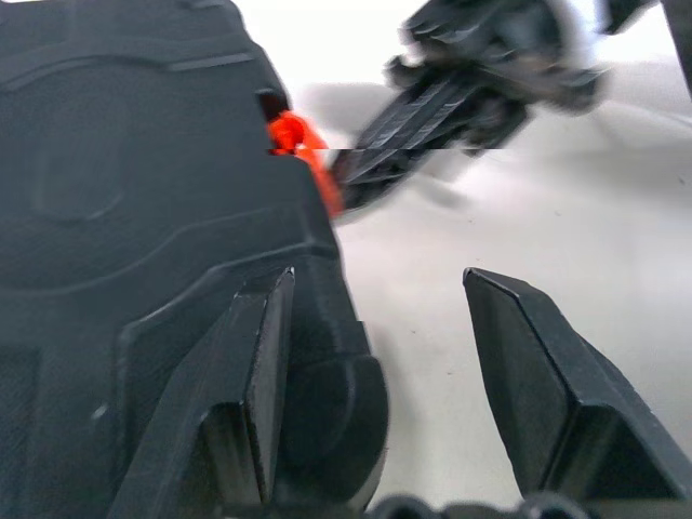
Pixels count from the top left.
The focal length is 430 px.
Measured from the camera, the spot at column 327, row 464 is 0.087 meters away.
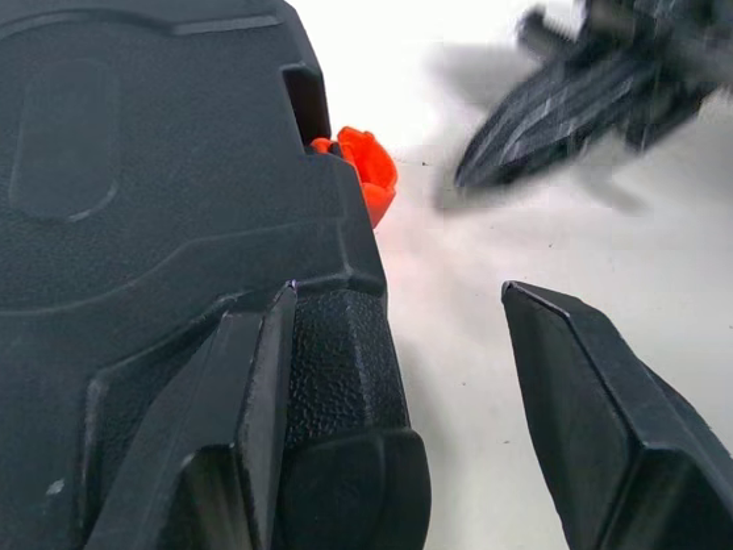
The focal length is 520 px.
Measured from the camera, the spot at column 440, row 103 is 0.217 meters away.
